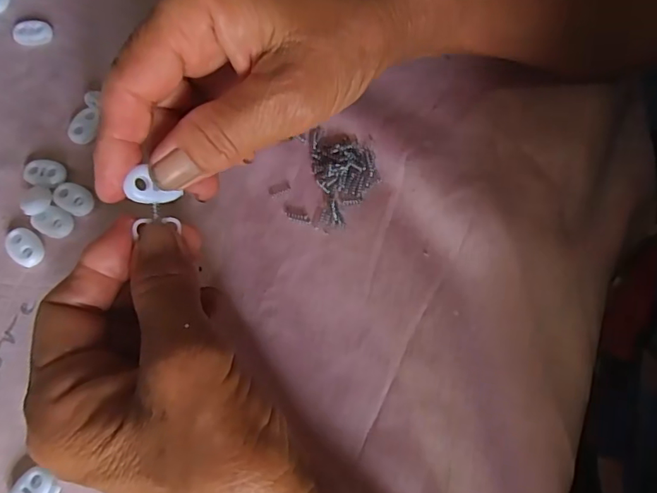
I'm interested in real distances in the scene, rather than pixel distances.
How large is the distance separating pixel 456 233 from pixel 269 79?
121 mm

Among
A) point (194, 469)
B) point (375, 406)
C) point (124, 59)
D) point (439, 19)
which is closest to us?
point (194, 469)

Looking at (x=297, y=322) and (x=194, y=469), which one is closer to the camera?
(x=194, y=469)

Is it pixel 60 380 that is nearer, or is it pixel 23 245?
pixel 60 380

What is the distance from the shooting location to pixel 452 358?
230 mm

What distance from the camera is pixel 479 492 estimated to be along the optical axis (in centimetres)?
20.9

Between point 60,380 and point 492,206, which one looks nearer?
point 60,380

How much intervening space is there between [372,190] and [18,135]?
20.1 centimetres

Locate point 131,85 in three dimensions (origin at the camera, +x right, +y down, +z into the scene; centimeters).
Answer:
(-6.8, -5.6, 17.6)

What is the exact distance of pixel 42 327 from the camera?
174mm

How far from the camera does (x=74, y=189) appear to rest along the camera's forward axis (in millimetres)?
268

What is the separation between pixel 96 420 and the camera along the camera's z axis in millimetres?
156

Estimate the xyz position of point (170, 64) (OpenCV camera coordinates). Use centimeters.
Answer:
(-5.6, -6.4, 17.9)

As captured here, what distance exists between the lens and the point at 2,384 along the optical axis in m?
0.241

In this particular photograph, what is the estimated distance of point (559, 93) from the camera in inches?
11.07

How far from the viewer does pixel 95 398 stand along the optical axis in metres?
0.159

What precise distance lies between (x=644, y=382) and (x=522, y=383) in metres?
0.047

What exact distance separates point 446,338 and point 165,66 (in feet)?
0.537

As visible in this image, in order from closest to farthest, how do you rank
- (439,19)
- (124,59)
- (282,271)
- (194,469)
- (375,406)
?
(194,469) < (124,59) < (439,19) < (375,406) < (282,271)

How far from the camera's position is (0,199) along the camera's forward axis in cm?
27.2

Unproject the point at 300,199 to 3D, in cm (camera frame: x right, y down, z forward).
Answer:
(-1.5, -2.5, 26.8)

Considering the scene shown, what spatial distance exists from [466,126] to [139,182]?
0.173m
